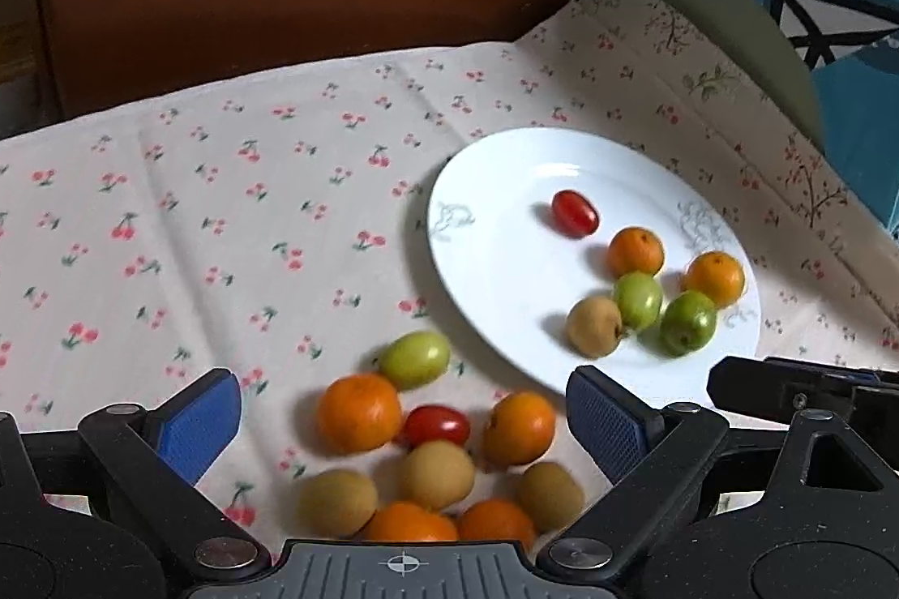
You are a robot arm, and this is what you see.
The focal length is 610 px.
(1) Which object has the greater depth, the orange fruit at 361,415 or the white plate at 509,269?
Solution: the white plate
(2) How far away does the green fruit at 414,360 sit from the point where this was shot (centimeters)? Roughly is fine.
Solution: 25 cm
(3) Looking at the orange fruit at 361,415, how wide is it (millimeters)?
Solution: 33 mm
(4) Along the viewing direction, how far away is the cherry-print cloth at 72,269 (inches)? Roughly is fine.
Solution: 11 in
